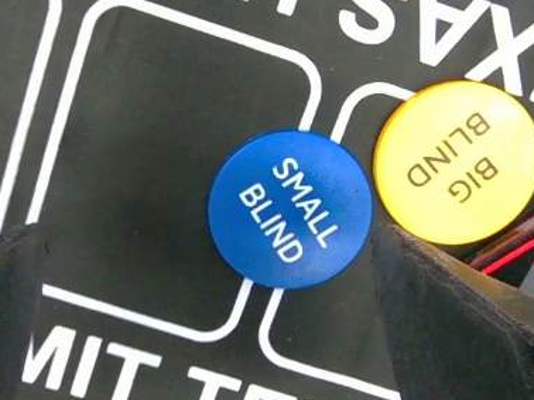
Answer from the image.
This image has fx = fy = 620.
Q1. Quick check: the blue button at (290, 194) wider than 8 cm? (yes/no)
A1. No

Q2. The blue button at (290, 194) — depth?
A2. 7.1 in

